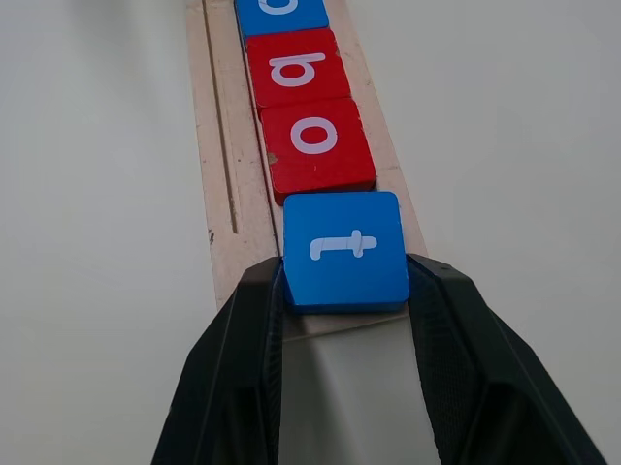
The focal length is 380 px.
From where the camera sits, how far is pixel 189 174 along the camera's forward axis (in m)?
0.120

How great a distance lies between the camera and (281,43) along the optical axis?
12.9 centimetres

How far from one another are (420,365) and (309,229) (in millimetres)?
40

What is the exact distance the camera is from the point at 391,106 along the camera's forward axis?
13.2cm

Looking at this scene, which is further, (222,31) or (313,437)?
(222,31)

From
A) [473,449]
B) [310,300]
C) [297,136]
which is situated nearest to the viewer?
[473,449]

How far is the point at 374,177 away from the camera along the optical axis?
0.361 ft

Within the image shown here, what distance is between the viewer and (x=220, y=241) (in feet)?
0.347

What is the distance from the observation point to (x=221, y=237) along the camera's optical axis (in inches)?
4.18

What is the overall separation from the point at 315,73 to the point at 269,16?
31 mm

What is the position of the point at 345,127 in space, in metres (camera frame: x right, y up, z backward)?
(0.012, 0.032, -0.115)

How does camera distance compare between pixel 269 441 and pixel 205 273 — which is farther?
pixel 205 273

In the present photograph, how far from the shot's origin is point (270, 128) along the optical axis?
0.115 meters

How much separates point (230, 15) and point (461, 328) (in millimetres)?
133

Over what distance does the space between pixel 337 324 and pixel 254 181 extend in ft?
0.156

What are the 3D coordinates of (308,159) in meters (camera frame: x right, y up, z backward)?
(0.001, 0.021, -0.111)

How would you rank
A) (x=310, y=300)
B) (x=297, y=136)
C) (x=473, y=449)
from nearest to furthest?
(x=473, y=449), (x=310, y=300), (x=297, y=136)

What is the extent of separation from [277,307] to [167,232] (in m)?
0.051

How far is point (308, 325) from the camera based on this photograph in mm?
97

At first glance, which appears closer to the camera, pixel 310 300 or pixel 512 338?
pixel 512 338

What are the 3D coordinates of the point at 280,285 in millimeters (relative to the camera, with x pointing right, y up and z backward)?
(-5, -12, -86)

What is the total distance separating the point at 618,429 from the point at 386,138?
0.333ft

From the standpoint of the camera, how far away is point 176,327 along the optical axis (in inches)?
4.05
